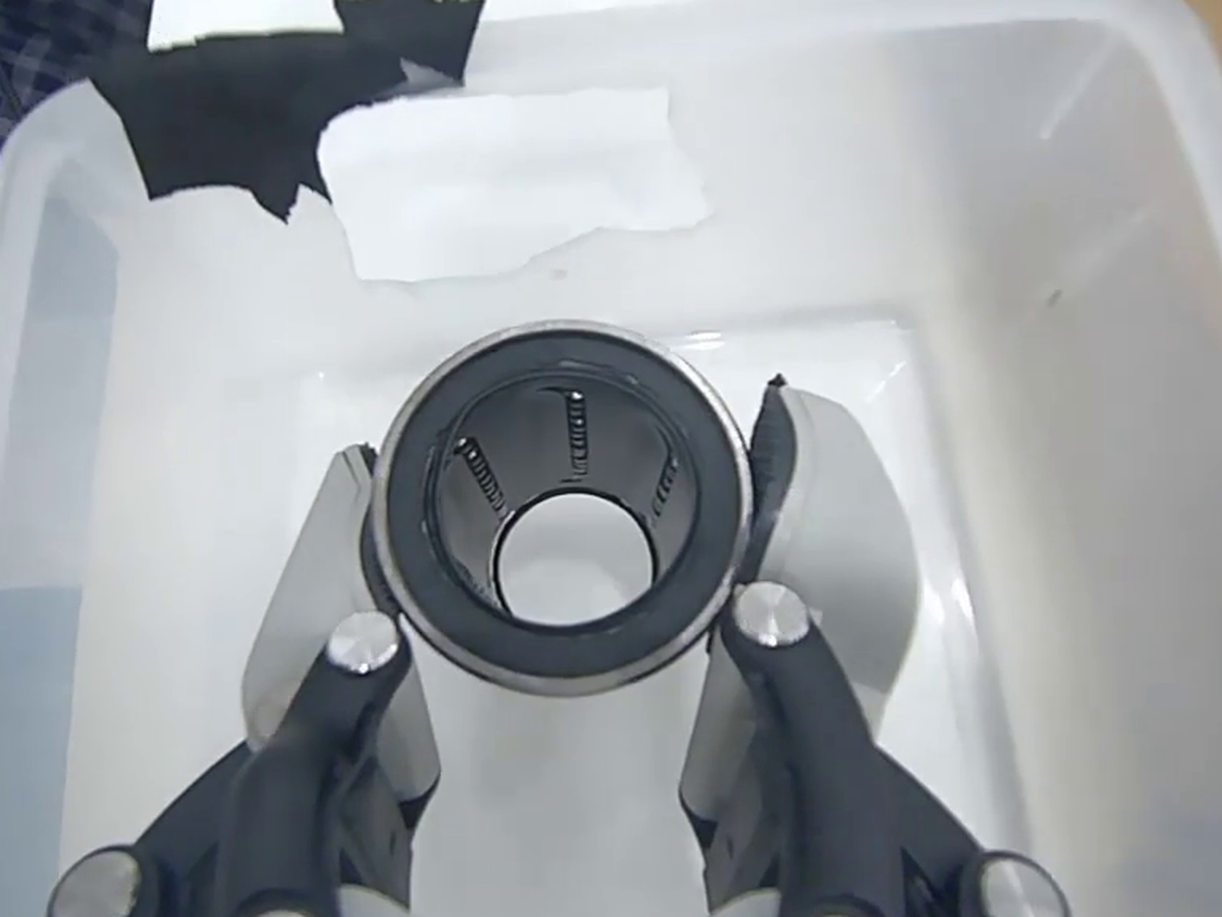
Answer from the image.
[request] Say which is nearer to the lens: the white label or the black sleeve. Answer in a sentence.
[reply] The white label is nearer.
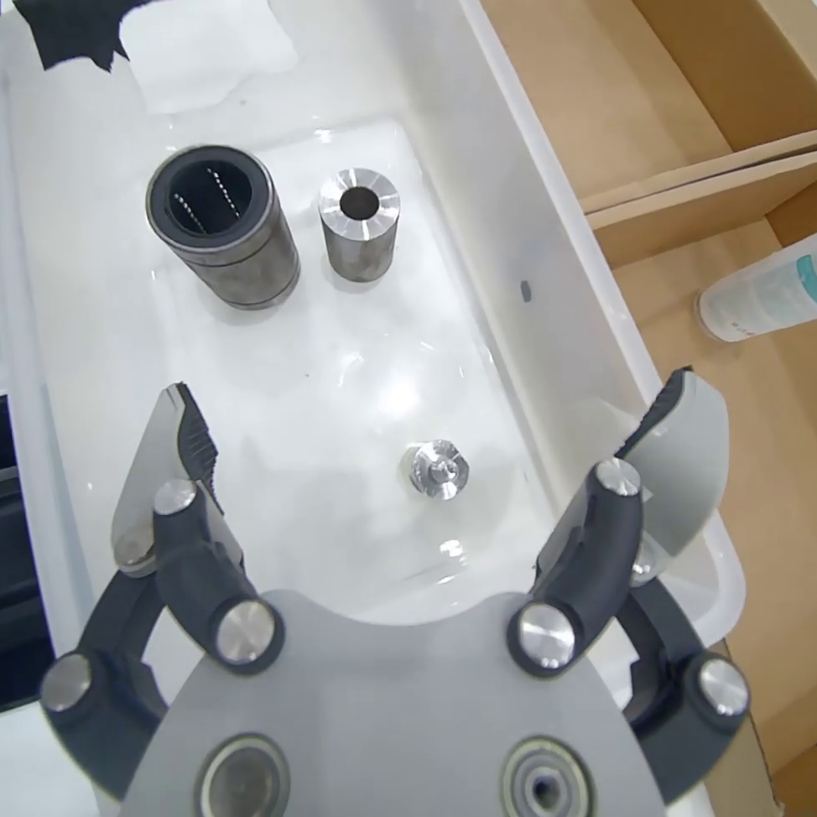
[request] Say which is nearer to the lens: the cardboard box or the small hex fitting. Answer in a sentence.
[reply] The small hex fitting is nearer.
